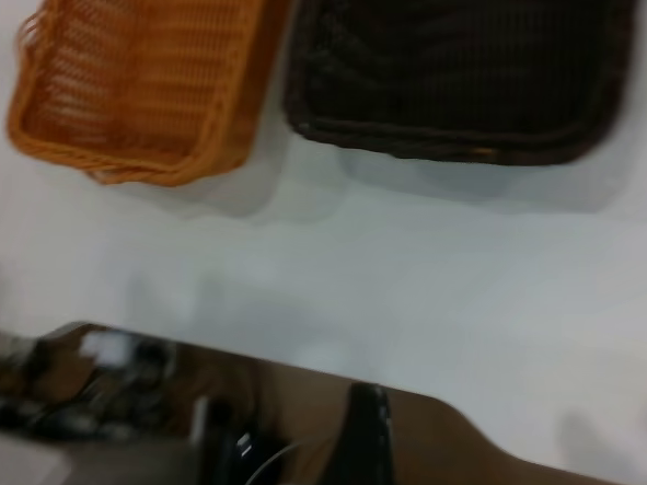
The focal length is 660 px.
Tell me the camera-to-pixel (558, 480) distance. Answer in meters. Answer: 0.405 meters
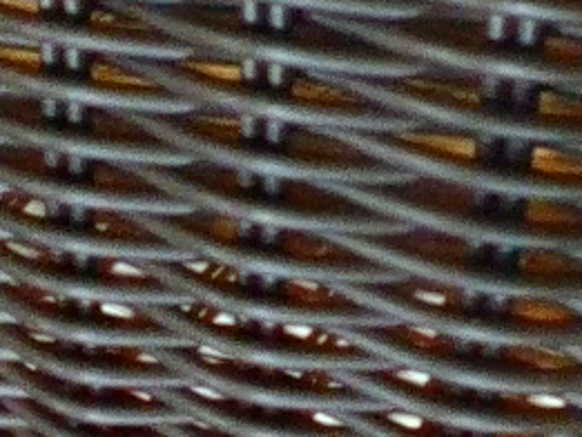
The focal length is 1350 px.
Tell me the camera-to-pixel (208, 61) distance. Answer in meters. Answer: 0.164 meters
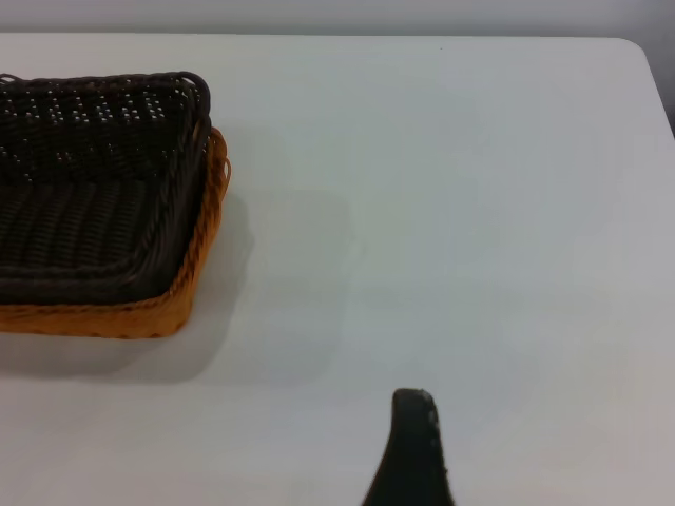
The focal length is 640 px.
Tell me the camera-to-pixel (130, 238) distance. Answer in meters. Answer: 0.563 meters
